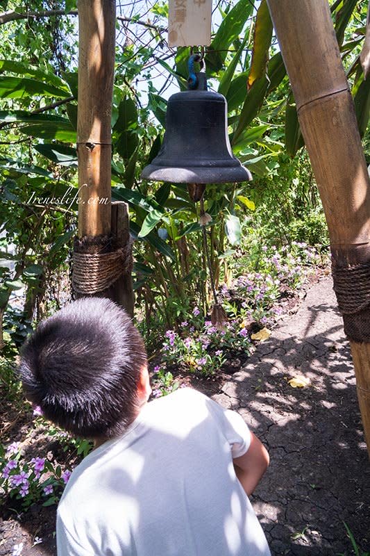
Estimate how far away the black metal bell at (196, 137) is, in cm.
151.2
